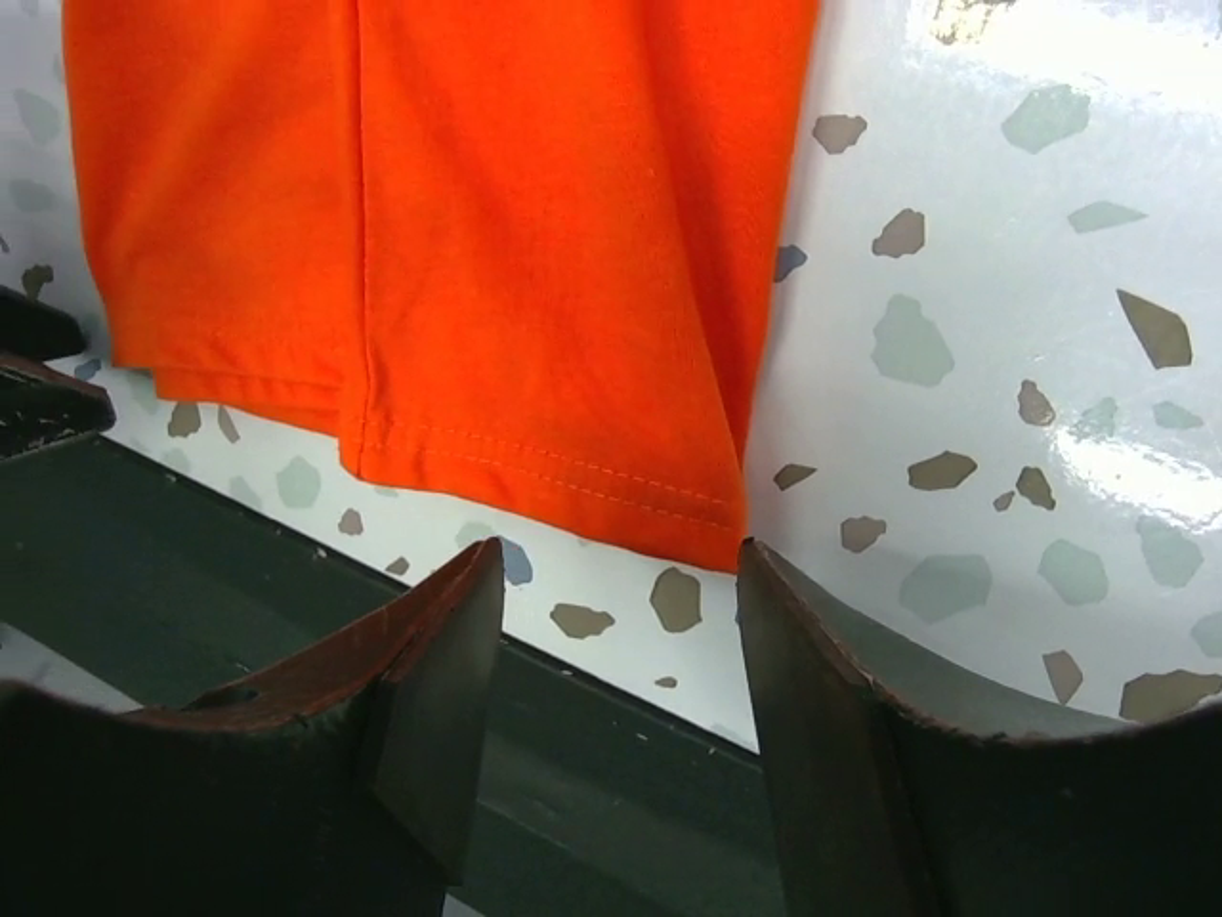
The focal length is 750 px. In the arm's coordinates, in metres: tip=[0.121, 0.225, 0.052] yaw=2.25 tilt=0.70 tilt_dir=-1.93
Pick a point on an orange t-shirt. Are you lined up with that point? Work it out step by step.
Orange t-shirt: at (461, 239)
Spot straight below the gripper: (677, 508)
Gap right in the picture ≈ -0.055 m
Gap up in the picture ≈ 0.062 m
Picture right, in the arm's axes = (cos(yaw), sin(yaw)) = (cos(2.25), sin(2.25)) = (-0.628, 0.778)
Picture up, in the arm's axes = (-sin(yaw), cos(yaw)) = (-0.778, -0.628)
Move = gap right * picture right + gap up * picture up = -0.055 * (-0.628, 0.778) + 0.062 * (-0.778, -0.628) = (-0.014, -0.082) m
New position = tip + move = (0.121, 0.225) + (-0.014, -0.082) = (0.107, 0.143) m
Distance to move = sqrt((-0.014)^2 + (-0.082)^2) = 0.083 m
Lined up (within 0.02 m)? 0.083 >= 0.02, so no
